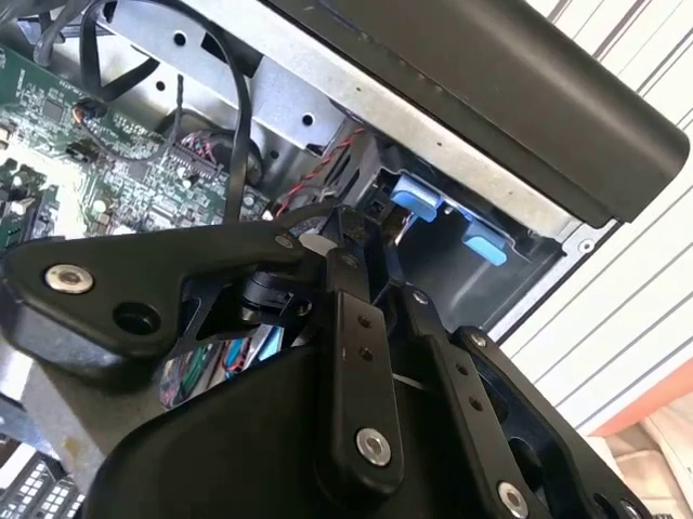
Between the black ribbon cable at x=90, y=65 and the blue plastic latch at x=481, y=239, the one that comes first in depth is the blue plastic latch.
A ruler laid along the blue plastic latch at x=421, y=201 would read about 1.6 centimetres.
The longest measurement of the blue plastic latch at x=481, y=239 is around 1.6 centimetres.
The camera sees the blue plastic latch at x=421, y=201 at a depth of 14.2 centimetres.
